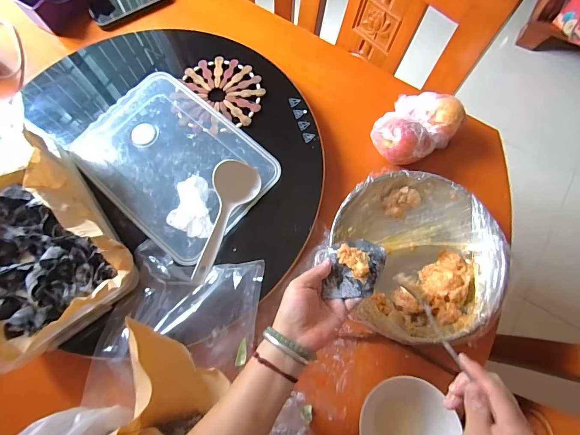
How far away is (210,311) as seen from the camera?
510 millimetres

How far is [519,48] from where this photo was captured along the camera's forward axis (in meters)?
1.67

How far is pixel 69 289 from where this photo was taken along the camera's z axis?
0.51 meters

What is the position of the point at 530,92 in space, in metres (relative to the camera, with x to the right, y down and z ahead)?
(1.212, -0.630, 1.692)

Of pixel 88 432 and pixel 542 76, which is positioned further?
pixel 542 76

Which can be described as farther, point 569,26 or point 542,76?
point 542,76

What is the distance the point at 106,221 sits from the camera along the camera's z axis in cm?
54.4

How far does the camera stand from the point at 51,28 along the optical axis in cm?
75.7

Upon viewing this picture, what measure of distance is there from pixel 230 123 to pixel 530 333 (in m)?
1.31

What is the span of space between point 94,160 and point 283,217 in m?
0.35

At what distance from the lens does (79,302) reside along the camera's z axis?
46.7cm

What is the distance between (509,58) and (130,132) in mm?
1888

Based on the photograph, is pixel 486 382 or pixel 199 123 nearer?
pixel 486 382

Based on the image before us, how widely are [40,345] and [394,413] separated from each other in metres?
0.51

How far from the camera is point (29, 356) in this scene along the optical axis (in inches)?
18.65

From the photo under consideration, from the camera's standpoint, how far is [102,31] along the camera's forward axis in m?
0.76

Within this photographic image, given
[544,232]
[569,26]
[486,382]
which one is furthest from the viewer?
[569,26]

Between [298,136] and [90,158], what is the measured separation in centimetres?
37.1

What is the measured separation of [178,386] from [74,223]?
26.3 cm

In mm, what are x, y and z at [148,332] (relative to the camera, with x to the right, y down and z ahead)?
(-182, 148, 435)

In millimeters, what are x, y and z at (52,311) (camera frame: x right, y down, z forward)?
(-341, 135, 485)

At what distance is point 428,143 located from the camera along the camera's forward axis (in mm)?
571

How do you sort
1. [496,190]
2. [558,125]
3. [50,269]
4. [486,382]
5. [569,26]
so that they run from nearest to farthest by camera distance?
[486,382] < [50,269] < [496,190] < [569,26] < [558,125]
